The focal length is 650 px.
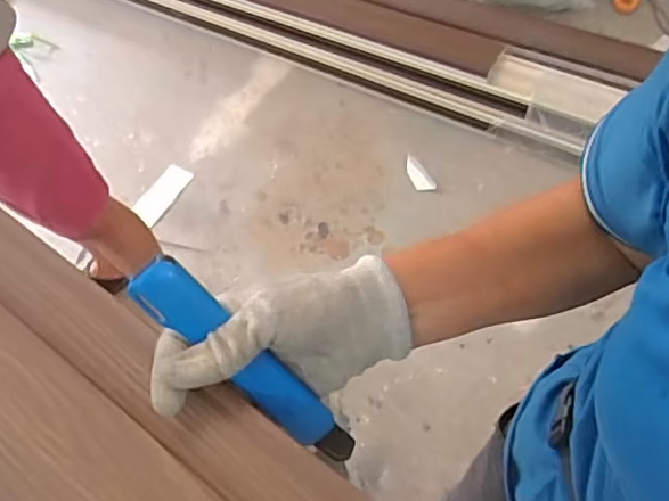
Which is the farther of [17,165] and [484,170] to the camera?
[484,170]

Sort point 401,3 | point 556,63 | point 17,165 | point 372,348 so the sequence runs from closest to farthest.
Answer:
point 372,348 → point 17,165 → point 556,63 → point 401,3

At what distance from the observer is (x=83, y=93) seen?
1993 mm

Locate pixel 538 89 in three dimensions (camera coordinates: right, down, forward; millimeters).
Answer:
(504, -398, 1599)

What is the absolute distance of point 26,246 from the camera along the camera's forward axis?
42.1 centimetres

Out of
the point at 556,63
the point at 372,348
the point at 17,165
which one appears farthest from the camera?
the point at 556,63

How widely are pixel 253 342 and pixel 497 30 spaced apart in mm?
1655

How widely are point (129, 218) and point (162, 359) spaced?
95.4 cm

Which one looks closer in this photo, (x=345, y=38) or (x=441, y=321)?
(x=441, y=321)

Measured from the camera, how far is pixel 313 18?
5.806 feet

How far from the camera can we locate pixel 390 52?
5.500ft

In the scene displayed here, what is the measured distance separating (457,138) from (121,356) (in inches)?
59.18

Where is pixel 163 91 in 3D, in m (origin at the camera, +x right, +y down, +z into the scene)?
(-0.525, -0.489, 2.010)

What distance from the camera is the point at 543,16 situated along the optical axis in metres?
1.876

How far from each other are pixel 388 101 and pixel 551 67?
1.441ft

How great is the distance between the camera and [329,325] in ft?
1.148

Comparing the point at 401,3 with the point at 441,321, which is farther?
the point at 401,3

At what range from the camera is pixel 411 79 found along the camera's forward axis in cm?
169.3

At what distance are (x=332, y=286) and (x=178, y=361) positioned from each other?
0.295 feet

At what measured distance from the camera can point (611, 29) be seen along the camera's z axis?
73.95 inches

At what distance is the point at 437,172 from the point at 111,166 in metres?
0.973

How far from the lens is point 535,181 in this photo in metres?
1.688

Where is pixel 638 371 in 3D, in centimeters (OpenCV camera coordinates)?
(13.7, 5.5, 29.1)
